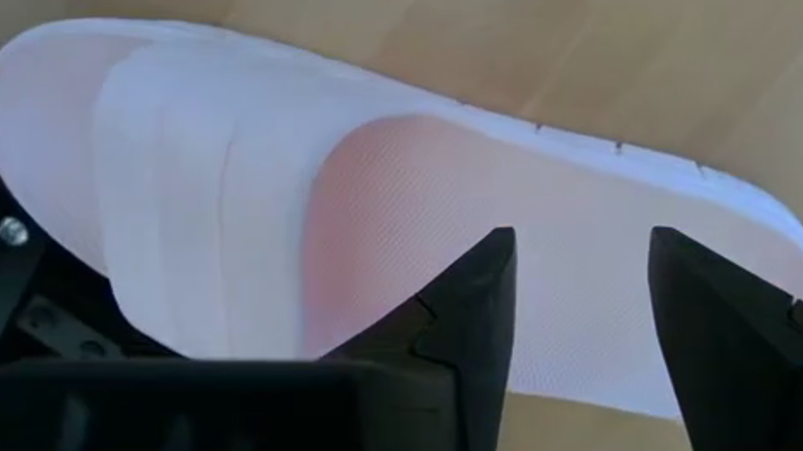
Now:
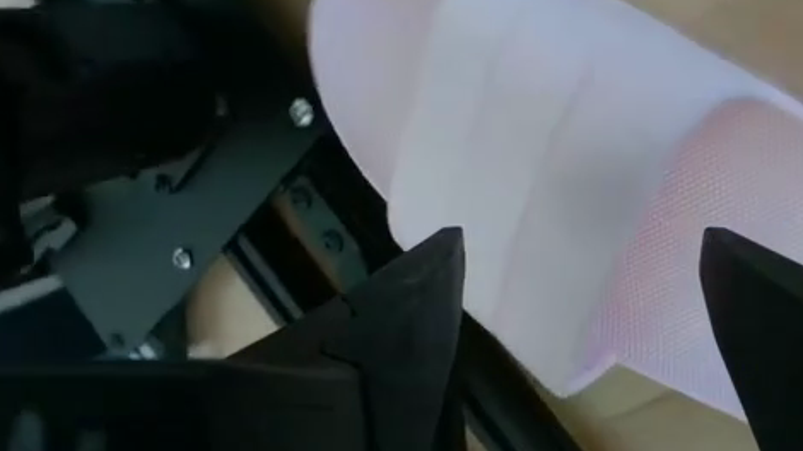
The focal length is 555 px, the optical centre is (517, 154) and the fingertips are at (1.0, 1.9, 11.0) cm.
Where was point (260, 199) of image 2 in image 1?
[1, 328]
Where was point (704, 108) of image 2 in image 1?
[347, 131]
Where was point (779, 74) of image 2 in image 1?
[457, 82]
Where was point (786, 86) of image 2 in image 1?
[459, 93]
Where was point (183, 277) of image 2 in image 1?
out of view
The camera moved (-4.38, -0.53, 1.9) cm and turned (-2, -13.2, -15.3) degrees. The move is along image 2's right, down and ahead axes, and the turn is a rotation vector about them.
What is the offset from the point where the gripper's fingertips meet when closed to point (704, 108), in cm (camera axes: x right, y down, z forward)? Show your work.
Same point in image 1: (347, 131)
Lens distortion: small
Corrected for the turn = (347, 131) rotated by (2, 13.2, 15.3) degrees = (492, 87)
Shift in x = 492 - 704 = -212 px
Pixels from centre = 492 - 517 = -25 px
Depth = (focal length × move right - pixels from centre × move ahead) / shift = (555 × (-4.38) - (-25) × 1.9) / (-212) = (-2430.9 - (-47.5)) / (-212) = -2383.4 / (-212) = 11.2 cm
Right of the camera = (x - centre x) × depth / focal length = (704 - 517) × 11.2 / 555 = 3.8 cm
Down from the camera = (y - centre y) × depth / focal length = (108 - 154) × 11.2 / 555 = -0.9 cm
Offset = (right, down, depth) - fingertips = (3.8, -0.9, 11.2) - (1.0, 1.9, 11.0) = (2.8, -2.8, 0.2) cm
If I closed now, would that point be between the fingertips? no
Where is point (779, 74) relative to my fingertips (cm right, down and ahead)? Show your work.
Same point in image 1: (457, 82)
Lens distortion: small
Corrected for the turn = (457, 82) rotated by (2, 13.2, 15.3) degrees = (608, 66)
Shift in x = 608 - 779 = -171 px
Pixels from centre = 608 - 517 = 91 px
Depth = (focal length × move right - pixels from centre × move ahead) / shift = (555 × (-4.38) - 91 × 1.9) / (-171) = (-2430.9 - 172.9) / (-171) = -2603.8 / (-171) = 15.2 cm
Right of the camera = (x - centre x) × depth / focal length = (779 - 517) × 15.2 / 555 = 7.2 cm
Down from the camera = (y - centre y) × depth / focal length = (74 - 154) × 15.2 / 555 = -2.2 cm
Offset = (right, down, depth) - fingertips = (7.2, -2.2, 15.2) - (1.0, 1.9, 11.0) = (6.2, -4.1, 4.2) cm
If I closed now, would that point be between the fingertips? no
